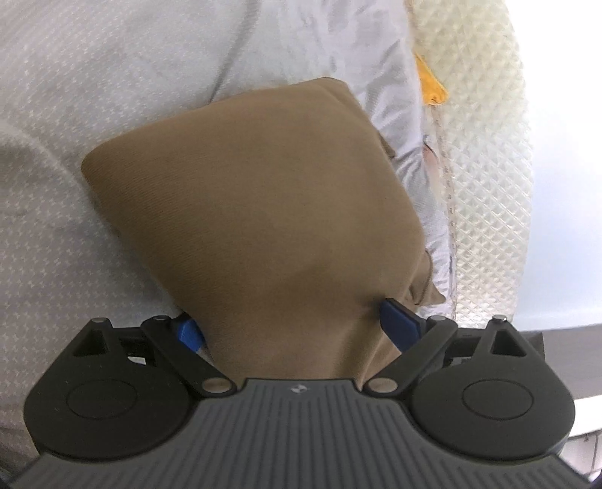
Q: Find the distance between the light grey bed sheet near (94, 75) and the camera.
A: 11.4 centimeters
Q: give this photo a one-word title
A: fabric
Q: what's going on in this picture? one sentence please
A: a black two-fingered gripper is at a piece of plain brown fabric lying on a grey patterned sheet, with a cream quilted edge off to the right.
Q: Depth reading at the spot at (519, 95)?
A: 66.3 centimeters
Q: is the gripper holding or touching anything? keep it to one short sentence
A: it looks to have the brown fabric between its fingers.
